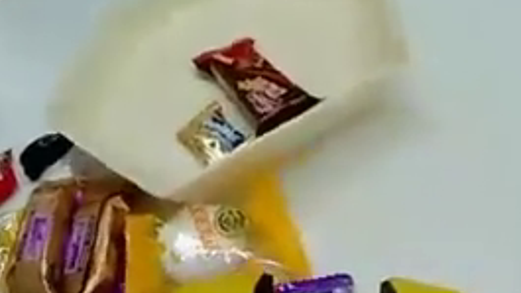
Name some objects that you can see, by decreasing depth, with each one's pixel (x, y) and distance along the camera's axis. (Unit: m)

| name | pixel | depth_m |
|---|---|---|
| small gold candy packet | [209, 134] | 0.194 |
| dark red candy packet | [270, 99] | 0.193 |

